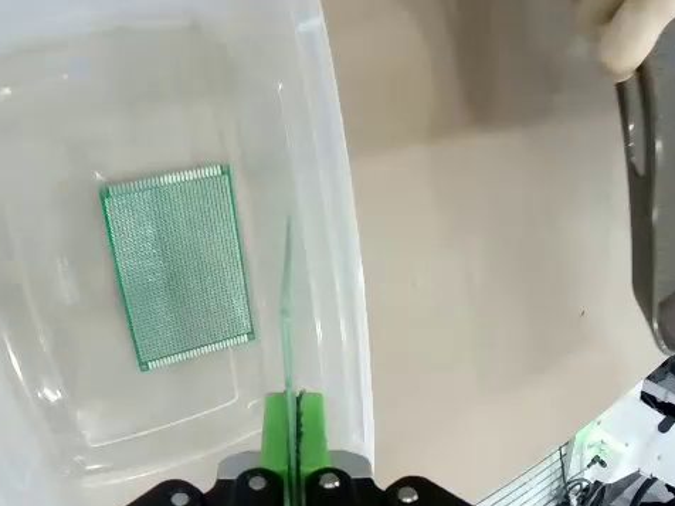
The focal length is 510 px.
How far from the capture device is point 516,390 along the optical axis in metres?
0.501

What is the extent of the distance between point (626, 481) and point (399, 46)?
98.8 cm

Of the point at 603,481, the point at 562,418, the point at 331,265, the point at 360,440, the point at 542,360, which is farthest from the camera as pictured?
the point at 603,481

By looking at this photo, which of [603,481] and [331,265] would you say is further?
[603,481]

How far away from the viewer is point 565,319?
0.517 metres

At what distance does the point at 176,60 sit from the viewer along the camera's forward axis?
27.6 cm

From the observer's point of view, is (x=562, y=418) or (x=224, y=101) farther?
(x=562, y=418)

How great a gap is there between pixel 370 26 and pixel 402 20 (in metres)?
0.028

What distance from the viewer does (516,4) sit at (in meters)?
0.395

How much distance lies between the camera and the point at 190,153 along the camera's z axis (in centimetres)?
29.3

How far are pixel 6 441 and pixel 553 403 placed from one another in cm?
55.0

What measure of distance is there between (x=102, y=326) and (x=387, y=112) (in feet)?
0.786

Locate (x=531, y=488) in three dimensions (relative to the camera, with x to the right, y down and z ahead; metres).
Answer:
(0.368, 0.433, 0.840)

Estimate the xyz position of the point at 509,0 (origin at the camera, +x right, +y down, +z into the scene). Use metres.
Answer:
(0.152, -0.217, 0.390)

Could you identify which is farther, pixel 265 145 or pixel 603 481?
pixel 603 481

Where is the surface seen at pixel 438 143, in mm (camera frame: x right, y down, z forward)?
(78, -83, 382)

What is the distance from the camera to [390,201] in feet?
1.215

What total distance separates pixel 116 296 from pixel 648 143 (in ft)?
1.002

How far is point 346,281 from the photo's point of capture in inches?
9.90

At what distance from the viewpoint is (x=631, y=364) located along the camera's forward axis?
25.17 inches

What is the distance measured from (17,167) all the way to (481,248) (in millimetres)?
354

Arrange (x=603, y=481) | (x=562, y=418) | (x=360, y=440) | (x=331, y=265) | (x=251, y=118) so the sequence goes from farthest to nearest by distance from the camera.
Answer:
(x=603, y=481) > (x=562, y=418) > (x=251, y=118) > (x=360, y=440) > (x=331, y=265)

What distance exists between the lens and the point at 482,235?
42.5cm
